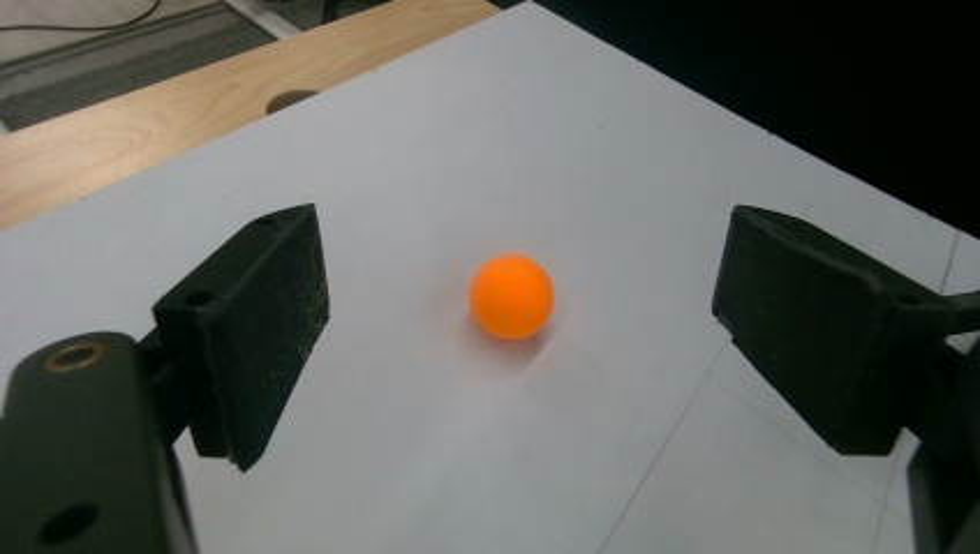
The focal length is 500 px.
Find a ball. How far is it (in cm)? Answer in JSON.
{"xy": [509, 298], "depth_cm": 22.2}
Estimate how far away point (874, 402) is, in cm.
7.3
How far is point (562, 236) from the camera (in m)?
0.298
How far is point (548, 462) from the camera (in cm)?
21.5
